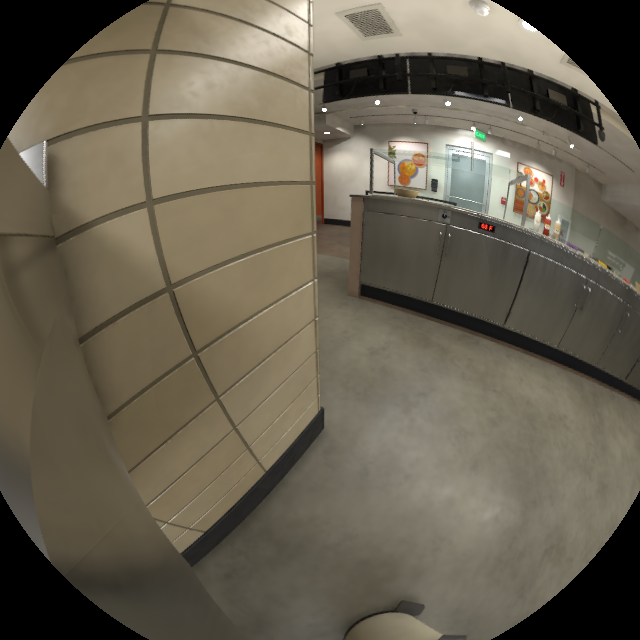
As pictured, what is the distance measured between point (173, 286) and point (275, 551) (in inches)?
33.26

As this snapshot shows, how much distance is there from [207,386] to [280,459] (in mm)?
466

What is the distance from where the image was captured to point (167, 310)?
0.22 metres

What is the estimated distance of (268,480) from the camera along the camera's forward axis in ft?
1.90

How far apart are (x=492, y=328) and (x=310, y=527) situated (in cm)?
171.4

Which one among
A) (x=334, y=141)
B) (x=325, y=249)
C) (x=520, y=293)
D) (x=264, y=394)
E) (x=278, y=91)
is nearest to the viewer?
(x=278, y=91)

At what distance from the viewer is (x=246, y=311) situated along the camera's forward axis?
13.47 inches

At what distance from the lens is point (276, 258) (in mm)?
363

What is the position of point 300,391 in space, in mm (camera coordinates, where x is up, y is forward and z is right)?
(-202, 594, -55)

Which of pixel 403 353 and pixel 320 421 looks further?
pixel 403 353

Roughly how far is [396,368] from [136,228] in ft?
4.09

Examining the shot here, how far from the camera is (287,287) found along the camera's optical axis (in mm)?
413

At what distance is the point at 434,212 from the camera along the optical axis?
120.1 centimetres

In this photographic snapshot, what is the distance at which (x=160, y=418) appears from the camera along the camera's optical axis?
0.783 ft

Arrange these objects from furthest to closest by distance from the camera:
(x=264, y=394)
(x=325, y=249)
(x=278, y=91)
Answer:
1. (x=325, y=249)
2. (x=264, y=394)
3. (x=278, y=91)

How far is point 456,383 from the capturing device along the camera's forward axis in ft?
3.39

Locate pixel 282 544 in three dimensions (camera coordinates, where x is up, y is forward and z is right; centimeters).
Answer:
(-76.1, 45.2, -12.7)

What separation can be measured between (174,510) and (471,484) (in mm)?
1017

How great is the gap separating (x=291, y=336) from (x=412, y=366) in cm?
95.0

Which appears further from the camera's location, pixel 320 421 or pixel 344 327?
pixel 344 327

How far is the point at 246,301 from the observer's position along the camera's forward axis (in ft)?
1.10

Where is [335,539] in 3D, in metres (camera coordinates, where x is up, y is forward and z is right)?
(-0.744, 0.472, 0.053)

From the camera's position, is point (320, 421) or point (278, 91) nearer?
point (278, 91)
